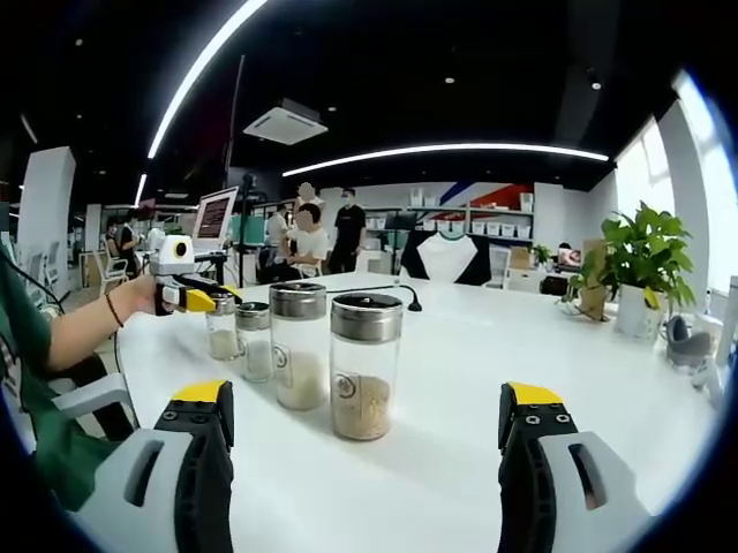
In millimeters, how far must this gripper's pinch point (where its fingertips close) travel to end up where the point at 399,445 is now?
98

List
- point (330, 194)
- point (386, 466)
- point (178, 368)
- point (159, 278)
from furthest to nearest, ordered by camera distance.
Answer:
point (330, 194) → point (159, 278) → point (178, 368) → point (386, 466)

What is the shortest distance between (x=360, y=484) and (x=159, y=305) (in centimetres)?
36.1

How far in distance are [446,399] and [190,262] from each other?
421 millimetres

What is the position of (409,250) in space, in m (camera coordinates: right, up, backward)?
(0.231, 0.137, -1.275)

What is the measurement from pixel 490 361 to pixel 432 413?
6.53 inches

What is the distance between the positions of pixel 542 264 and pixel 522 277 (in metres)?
0.35

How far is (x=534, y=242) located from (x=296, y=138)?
456.9 centimetres

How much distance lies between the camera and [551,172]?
3542mm

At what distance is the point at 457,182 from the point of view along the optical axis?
470.0cm

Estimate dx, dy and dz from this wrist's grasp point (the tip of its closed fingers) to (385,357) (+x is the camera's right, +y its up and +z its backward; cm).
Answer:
(0.2, -0.2, -3.7)

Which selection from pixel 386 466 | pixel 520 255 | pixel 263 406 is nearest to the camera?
pixel 386 466

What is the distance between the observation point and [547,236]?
3.71m

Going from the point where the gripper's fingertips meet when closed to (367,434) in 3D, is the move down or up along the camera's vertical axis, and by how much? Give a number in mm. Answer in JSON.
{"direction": "down", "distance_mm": 76}

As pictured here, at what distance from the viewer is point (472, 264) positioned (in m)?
1.10

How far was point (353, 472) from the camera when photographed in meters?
0.14

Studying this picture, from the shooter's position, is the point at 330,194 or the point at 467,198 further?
the point at 330,194

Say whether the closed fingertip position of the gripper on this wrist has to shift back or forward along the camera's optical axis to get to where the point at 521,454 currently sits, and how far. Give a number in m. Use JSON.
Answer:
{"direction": "back", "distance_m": 0.077}

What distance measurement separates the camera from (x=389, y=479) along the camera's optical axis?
0.13 m

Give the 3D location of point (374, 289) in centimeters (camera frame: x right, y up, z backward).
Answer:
(2.8, -4.8, -86.8)

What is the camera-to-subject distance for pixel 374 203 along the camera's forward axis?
5.57 m

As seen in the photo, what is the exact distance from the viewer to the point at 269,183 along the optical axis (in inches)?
78.79

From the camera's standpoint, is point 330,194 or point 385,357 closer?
point 385,357

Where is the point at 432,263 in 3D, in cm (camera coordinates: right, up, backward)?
(34.1, 6.7, -121.5)

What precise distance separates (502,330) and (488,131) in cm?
361.6

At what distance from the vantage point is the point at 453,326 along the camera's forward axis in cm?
48.8

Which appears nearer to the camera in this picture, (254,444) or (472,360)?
(254,444)
